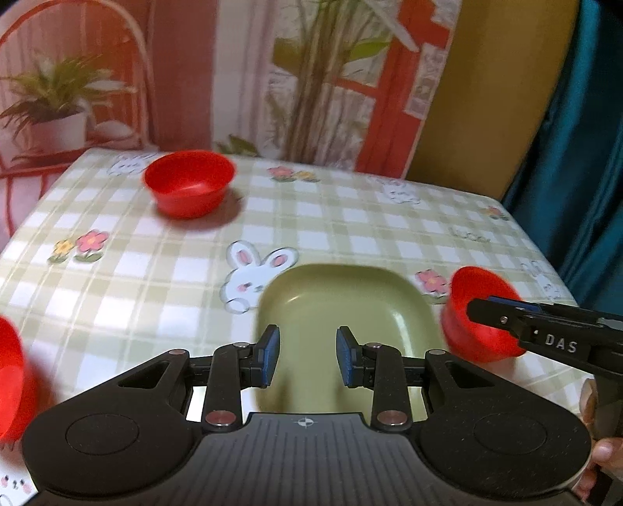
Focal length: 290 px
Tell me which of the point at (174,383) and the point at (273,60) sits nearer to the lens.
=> the point at (174,383)
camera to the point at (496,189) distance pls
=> approximately 613 mm
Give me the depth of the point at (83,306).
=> approximately 222 mm
